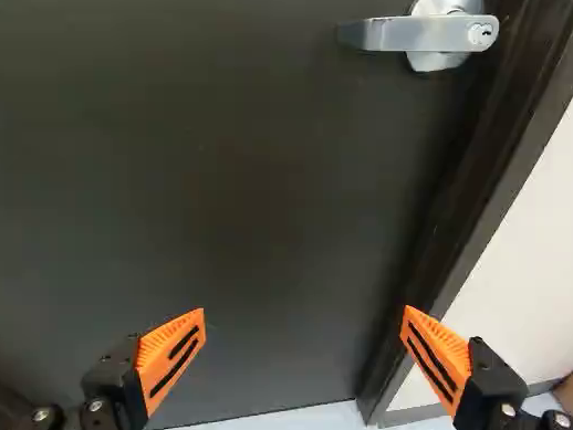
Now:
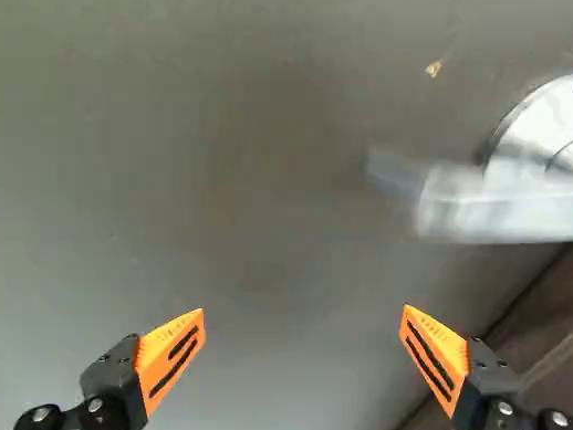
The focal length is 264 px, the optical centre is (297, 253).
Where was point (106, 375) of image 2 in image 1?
on the gripper
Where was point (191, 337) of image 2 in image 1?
on the gripper
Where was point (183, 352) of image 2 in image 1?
on the gripper
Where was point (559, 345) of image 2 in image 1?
[467, 153]
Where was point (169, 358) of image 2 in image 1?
on the gripper
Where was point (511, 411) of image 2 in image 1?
on the gripper
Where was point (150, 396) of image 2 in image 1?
on the gripper
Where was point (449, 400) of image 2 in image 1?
on the gripper
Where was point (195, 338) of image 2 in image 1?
on the gripper
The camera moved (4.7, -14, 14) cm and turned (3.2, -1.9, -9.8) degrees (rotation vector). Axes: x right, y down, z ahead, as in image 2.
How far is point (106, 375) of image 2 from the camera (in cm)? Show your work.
Same point in image 1: it moves with the camera, so can't triangulate
Depth ≈ 10.8 cm
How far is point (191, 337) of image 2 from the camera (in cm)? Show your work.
Same point in image 1: it moves with the camera, so can't triangulate
Depth ≈ 17.0 cm
